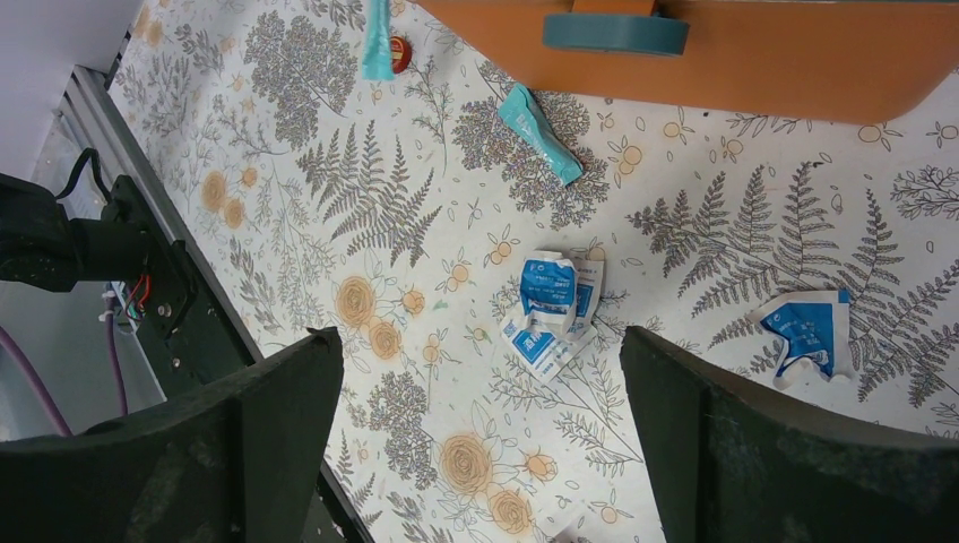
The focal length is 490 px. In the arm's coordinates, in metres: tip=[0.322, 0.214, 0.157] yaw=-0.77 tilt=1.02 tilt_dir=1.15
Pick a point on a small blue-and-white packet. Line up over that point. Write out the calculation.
Small blue-and-white packet: pixel (808, 316)
Spot straight below the gripper: (615, 320)
Error right in the image ≈ 0.094 m
Error up in the image ≈ 0.004 m
Image right, in the arm's axes = (cos(yaw), sin(yaw)) = (cos(-0.77), sin(-0.77)) = (0.718, -0.696)
Image up, in the arm's axes = (-sin(yaw), cos(yaw)) = (0.696, 0.718)
Move = error right × image right + error up × image up = 0.094 × (0.718, -0.696) + 0.004 × (0.696, 0.718) = (0.070, -0.063) m
New position = tip + move = (0.322, 0.214) + (0.070, -0.063) = (0.392, 0.151) m
Length of the move = √(0.070² + (-0.063)²) = 0.094 m
Lined up to begin with (within 0.02 m)? 0.094 ≥ 0.02, so no
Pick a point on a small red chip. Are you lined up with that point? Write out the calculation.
Small red chip: pixel (400, 50)
Spot straight below the gripper: (615, 320)
Error right in the image ≈ -0.148 m
Error up in the image ≈ 0.195 m
Image right, in the arm's axes = (cos(yaw), sin(yaw)) = (cos(-0.77), sin(-0.77)) = (0.718, -0.696)
Image up, in the arm's axes = (-sin(yaw), cos(yaw)) = (0.696, 0.718)
Move = error right × image right + error up × image up = -0.148 × (0.718, -0.696) + 0.195 × (0.696, 0.718) = (0.029, 0.243) m
New position = tip + move = (0.322, 0.214) + (0.029, 0.243) = (0.351, 0.457) m
Length of the move = √(0.029² + 0.243²) = 0.245 m
Lined up (within 0.02 m)? 0.245 ≥ 0.02, so no
